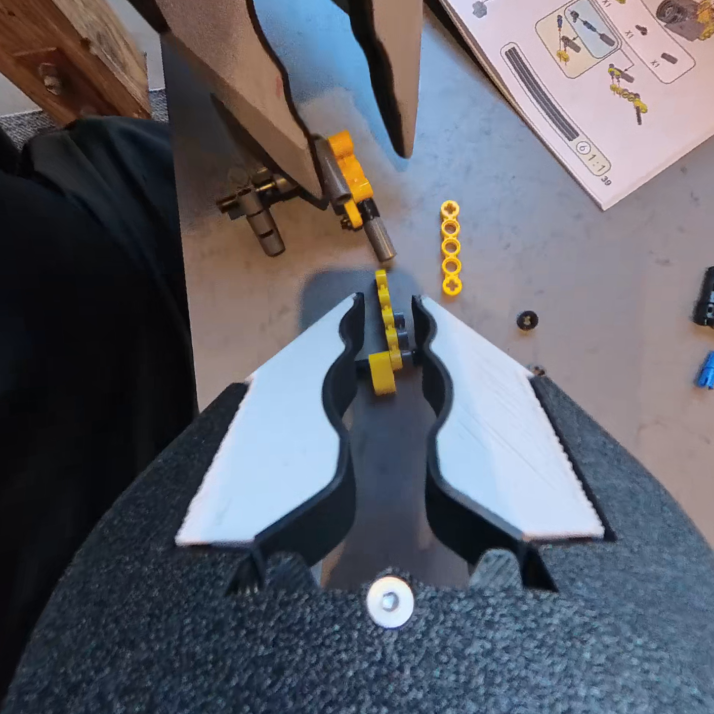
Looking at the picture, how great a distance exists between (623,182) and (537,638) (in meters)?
0.177

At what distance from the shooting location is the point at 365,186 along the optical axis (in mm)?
153

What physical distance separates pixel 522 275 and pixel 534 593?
13.1cm

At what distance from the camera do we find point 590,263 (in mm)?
155

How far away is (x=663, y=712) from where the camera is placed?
0.136 ft

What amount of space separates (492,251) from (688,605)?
13.2 centimetres

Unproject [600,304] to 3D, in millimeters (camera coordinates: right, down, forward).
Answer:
(97, -21, 153)

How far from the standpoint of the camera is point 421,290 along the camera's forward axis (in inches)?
6.33

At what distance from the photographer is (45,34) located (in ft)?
2.415

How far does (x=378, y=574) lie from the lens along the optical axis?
14.8 cm

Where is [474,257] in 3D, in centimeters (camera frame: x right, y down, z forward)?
(4.8, -4.1, 16.0)

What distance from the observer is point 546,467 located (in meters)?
0.072

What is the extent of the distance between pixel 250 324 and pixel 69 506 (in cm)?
10.7

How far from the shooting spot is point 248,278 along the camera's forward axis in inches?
6.62

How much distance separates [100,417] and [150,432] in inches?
1.13

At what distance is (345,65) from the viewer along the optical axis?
0.580 ft

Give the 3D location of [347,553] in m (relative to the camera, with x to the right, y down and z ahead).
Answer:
(-0.002, 0.070, 0.150)

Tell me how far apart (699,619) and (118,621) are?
7.6 centimetres
